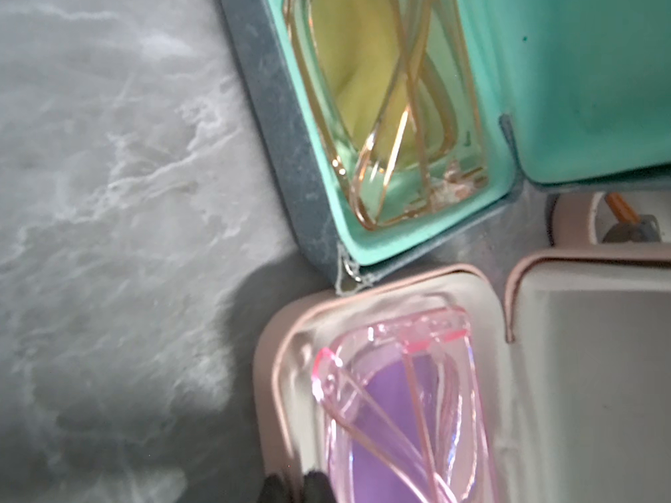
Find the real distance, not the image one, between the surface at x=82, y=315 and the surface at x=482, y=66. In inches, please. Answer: 4 in
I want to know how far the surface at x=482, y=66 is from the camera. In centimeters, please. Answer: 11 cm
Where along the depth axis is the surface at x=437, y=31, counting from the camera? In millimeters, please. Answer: 110 mm
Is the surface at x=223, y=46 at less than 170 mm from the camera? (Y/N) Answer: Y
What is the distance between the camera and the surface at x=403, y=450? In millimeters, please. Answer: 112 mm
